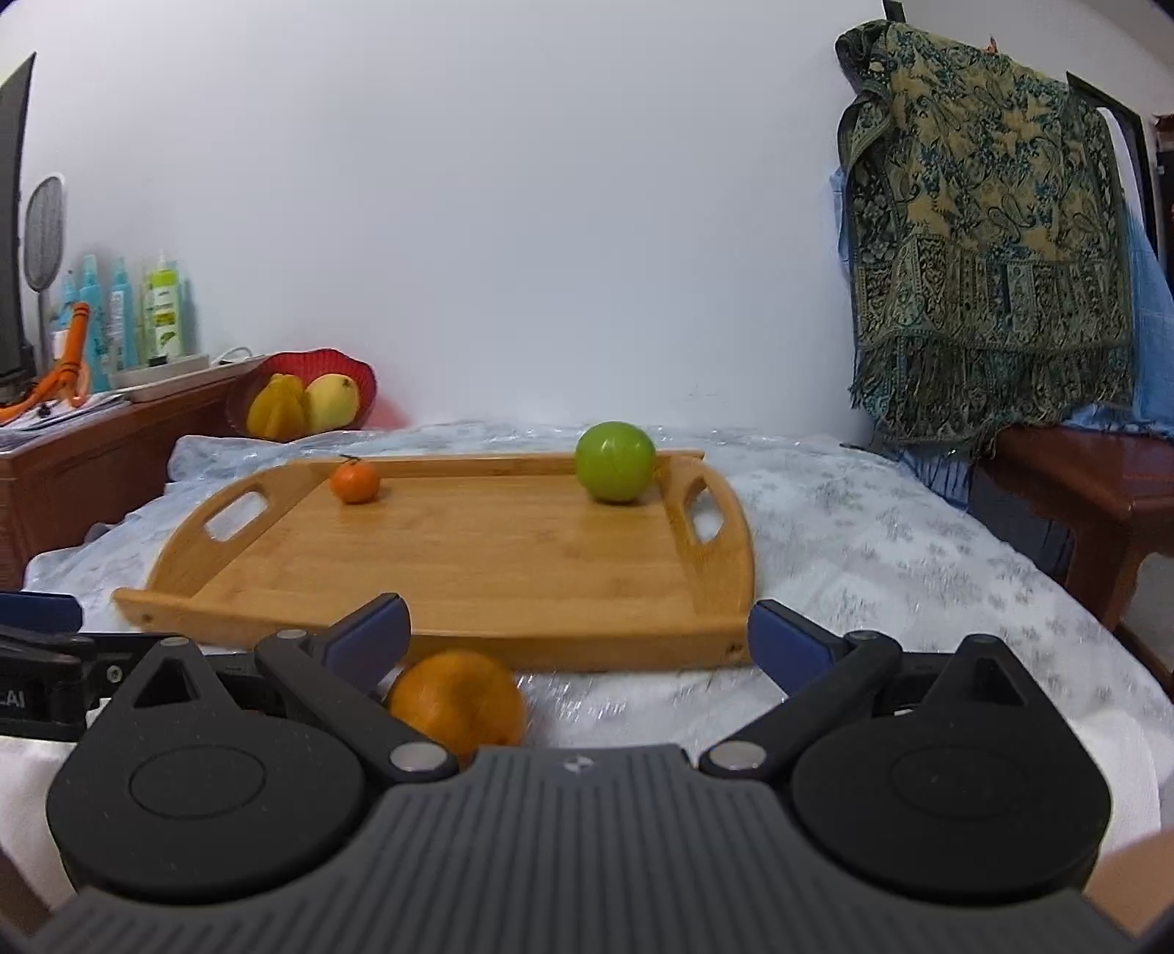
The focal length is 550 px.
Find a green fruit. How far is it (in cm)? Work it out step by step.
Pixel: (613, 455)
Edge pixels: (574, 458), (655, 465)
Span in the image = sqrt((655 - 574)^2 + (465 - 458)^2) = 81 px
Real span ≈ 5.8 cm
Depth = focal length * real span / span in the image = 550 * 5.8 / 81 = 39.4 cm
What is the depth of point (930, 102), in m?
0.53
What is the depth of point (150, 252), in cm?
76.6
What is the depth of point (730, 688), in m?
0.22
